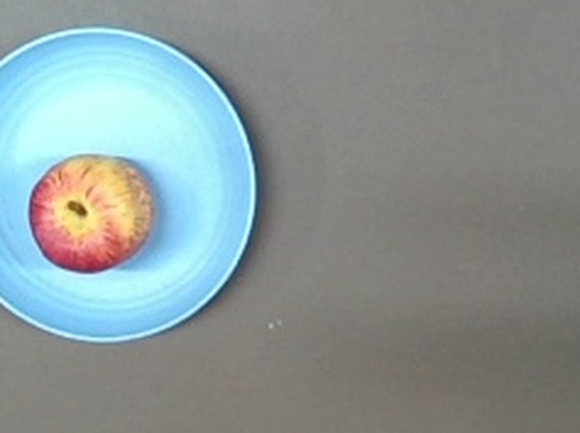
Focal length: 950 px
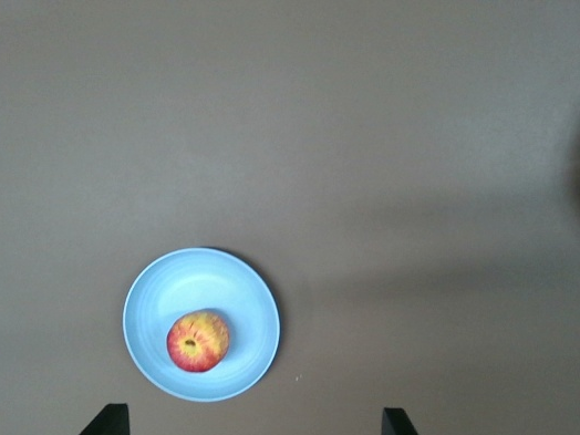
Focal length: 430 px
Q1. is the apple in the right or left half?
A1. Left.

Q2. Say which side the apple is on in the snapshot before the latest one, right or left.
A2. Left.

